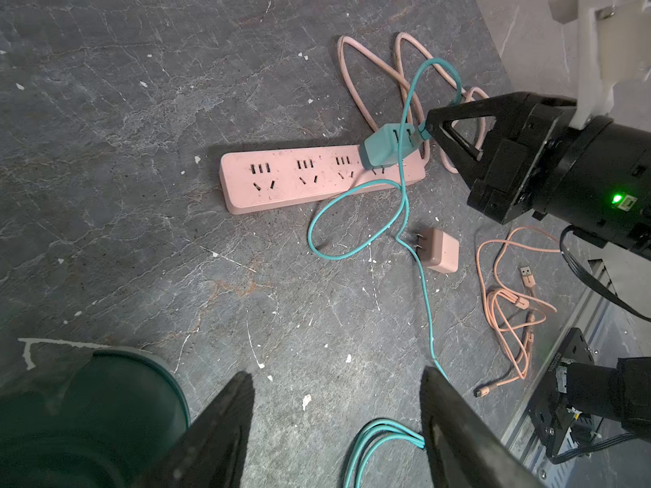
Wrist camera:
> What about the pink power strip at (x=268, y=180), within 8 cm of the jaw tips? Write 1 for yes and 0 for no.
0
